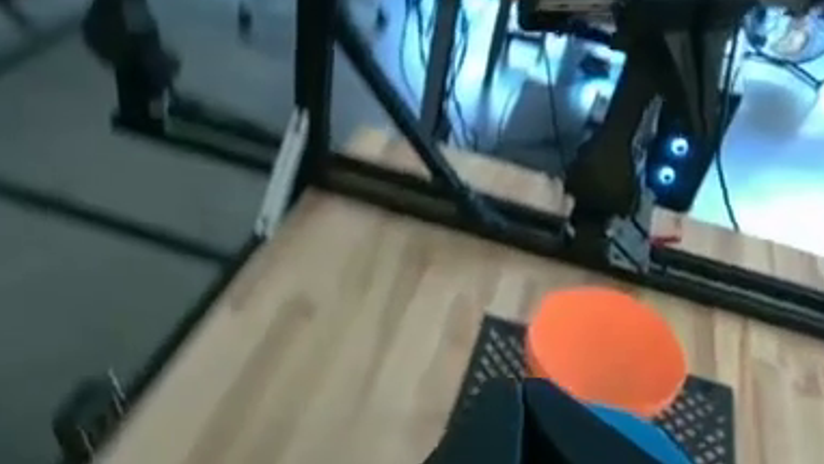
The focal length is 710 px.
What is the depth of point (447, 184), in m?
0.864
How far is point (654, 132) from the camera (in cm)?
79.8
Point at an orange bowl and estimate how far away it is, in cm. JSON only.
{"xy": [605, 350], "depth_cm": 55.2}
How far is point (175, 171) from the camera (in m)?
2.261
